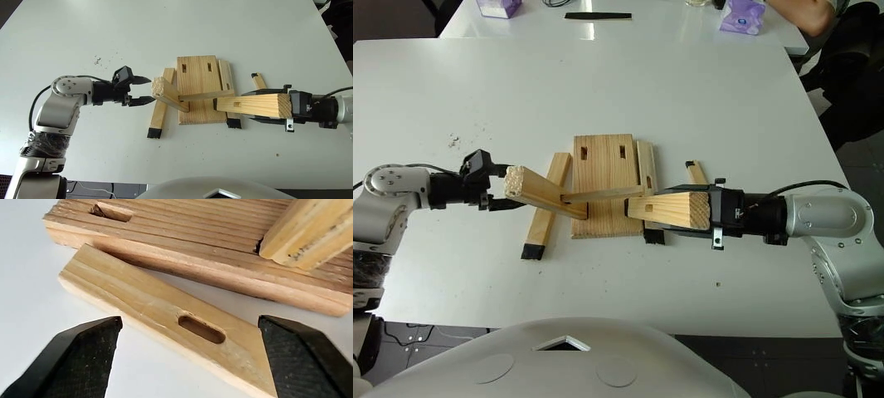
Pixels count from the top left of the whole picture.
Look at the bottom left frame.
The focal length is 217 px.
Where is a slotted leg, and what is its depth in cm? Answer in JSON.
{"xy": [191, 330], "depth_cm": 13.8}
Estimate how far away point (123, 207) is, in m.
0.185
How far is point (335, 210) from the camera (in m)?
0.100
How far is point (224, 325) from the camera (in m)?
0.135
